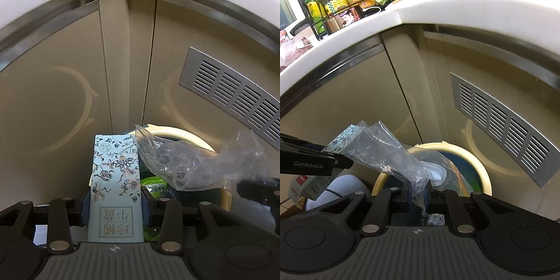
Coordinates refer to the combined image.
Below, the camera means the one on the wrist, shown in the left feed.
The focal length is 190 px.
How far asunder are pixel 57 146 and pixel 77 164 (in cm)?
10.7

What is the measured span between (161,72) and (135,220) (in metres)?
0.28

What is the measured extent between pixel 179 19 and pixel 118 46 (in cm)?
11.2

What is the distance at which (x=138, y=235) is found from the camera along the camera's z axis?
0.378 ft

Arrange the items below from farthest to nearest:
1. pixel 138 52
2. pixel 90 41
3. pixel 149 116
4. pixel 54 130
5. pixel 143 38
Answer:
pixel 149 116, pixel 138 52, pixel 143 38, pixel 54 130, pixel 90 41

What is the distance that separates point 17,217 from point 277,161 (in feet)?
1.31

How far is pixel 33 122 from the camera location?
206 mm

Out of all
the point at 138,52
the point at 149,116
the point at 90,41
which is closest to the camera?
the point at 90,41

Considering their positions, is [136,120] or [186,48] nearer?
[186,48]

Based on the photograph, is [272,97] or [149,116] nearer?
[272,97]

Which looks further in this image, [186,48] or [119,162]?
[186,48]

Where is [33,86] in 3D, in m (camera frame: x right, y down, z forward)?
(-0.115, -0.060, 0.178)

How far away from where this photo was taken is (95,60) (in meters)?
0.26

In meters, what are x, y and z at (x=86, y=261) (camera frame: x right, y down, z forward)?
(-0.016, 0.039, 0.050)

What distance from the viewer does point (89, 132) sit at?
0.36m

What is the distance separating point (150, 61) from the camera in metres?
0.32

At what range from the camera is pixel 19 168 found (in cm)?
21.8

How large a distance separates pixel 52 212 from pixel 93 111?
27.0 cm

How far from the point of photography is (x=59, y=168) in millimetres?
318

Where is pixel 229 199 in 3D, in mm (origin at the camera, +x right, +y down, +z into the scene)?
(183, 115, 336)

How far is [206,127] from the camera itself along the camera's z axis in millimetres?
369

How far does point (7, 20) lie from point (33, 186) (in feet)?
0.82

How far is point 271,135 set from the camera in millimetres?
271
